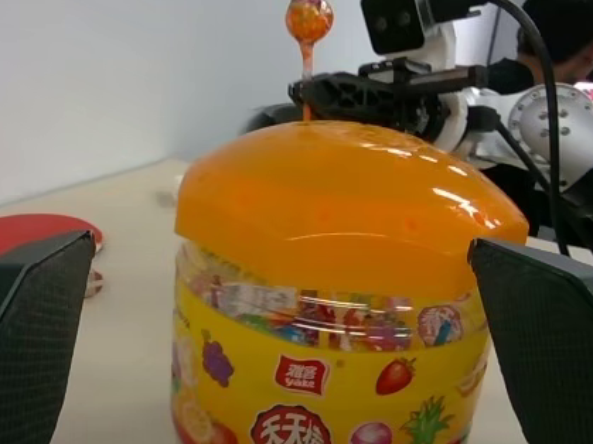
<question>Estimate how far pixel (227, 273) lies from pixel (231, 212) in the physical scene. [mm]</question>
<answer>They're about 23 mm apart.</answer>
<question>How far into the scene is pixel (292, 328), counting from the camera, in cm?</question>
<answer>Roughly 19.1 cm.</answer>
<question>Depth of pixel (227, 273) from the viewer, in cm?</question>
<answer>Somewhere near 20.3 cm.</answer>
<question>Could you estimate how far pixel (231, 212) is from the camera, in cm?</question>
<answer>About 19.8 cm.</answer>
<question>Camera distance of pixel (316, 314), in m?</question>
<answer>Maybe 0.187 m.</answer>
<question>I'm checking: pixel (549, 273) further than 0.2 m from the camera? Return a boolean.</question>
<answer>false</answer>
